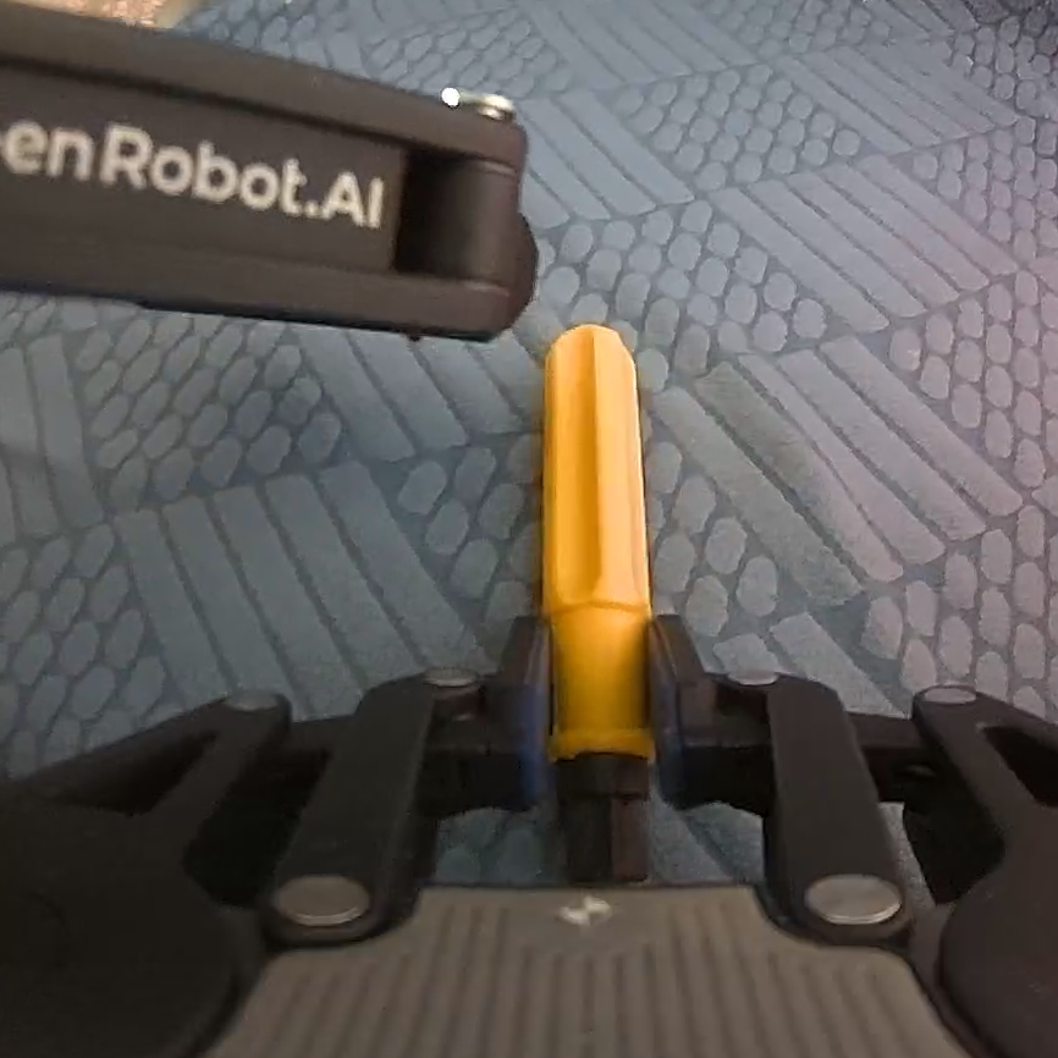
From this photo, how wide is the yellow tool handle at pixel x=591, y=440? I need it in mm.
approx. 16 mm
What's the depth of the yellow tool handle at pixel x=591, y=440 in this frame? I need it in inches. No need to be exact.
approx. 6 in
